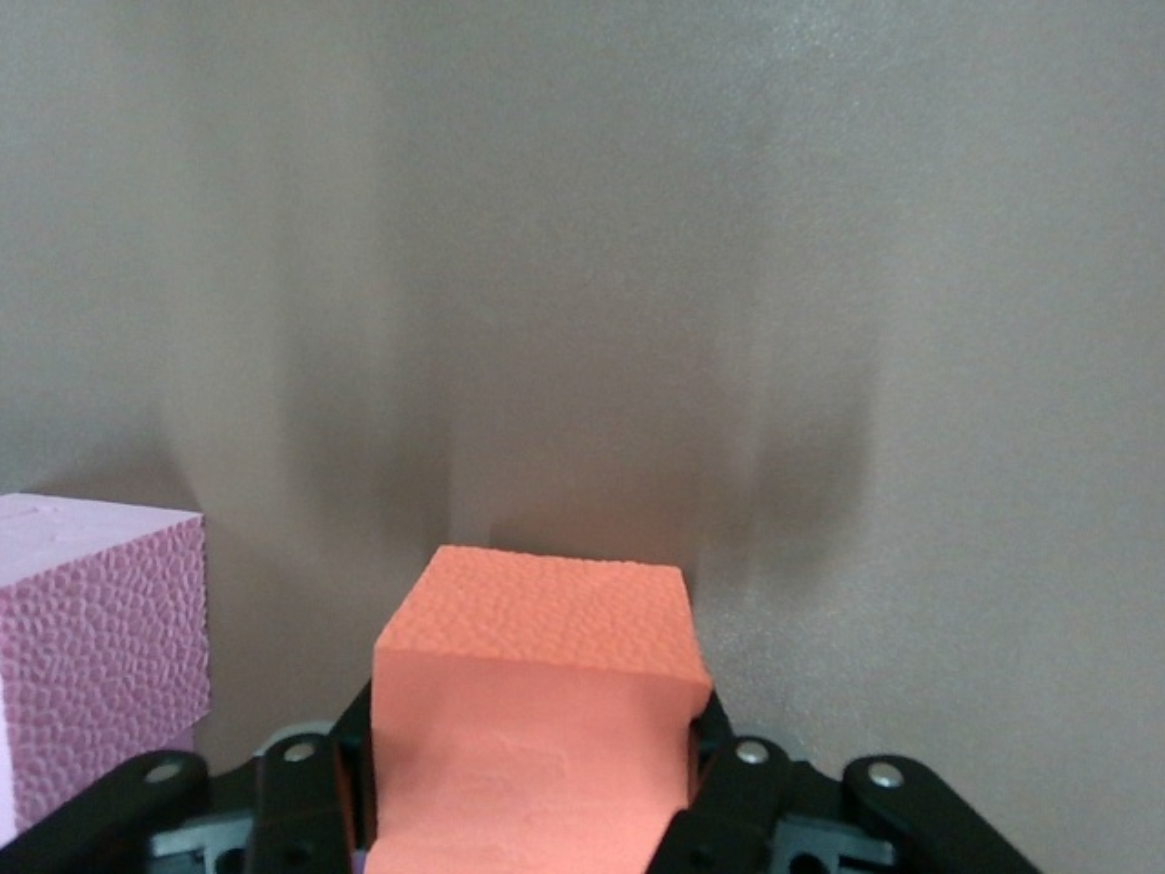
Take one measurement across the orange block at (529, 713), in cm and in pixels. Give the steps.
Real span ≈ 5.4 cm
Endpoints: (374, 708), (690, 719)
Span in the image = √((690 − 374)² + (719 − 708)²) = 316 px
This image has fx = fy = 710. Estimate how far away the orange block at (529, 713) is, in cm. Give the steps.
Distance = focal length × real span / span in the image = 710 × 5.4 / 316 = 12.1 cm
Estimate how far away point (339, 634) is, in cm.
19.4
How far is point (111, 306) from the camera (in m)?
0.190
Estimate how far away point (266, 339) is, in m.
0.184
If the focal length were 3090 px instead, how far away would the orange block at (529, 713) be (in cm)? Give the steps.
Distance = focal length × real span / span in the image = 3090 × 5.4 / 316 = 52.8 cm
